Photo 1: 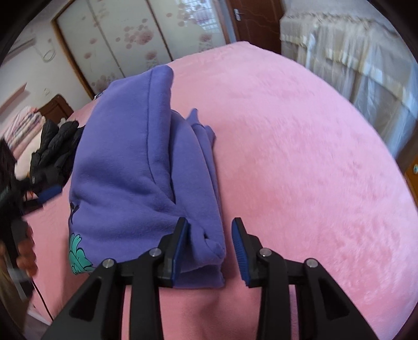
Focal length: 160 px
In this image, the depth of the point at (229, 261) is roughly 15 centimeters.
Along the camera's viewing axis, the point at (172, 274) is 6 centimeters out.
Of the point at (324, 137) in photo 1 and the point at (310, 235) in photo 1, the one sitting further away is the point at (324, 137) in photo 1.
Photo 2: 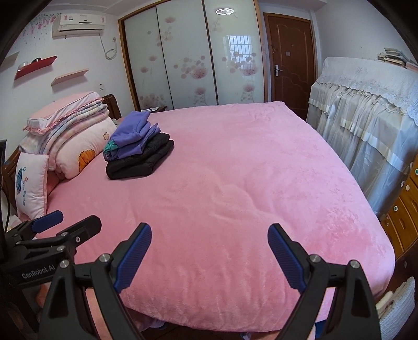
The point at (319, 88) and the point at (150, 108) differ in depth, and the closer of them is the point at (319, 88).
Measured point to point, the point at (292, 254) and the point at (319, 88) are 201 centimeters apart.
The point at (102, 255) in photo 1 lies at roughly 11 centimeters from the camera.
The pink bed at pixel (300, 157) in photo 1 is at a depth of 19 centimeters.
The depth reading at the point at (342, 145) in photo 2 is 96 centimeters.
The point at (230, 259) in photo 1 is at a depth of 15 centimeters.
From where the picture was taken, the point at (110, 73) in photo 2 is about 155 centimeters away.
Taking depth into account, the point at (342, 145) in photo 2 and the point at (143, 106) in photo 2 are 273 centimeters apart.
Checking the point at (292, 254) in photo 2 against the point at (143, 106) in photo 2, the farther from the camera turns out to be the point at (143, 106) in photo 2.
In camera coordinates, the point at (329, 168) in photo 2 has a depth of 50 centimeters.
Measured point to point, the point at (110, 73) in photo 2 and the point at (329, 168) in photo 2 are 258 centimeters apart.
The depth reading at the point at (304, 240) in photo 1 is 14 centimeters.
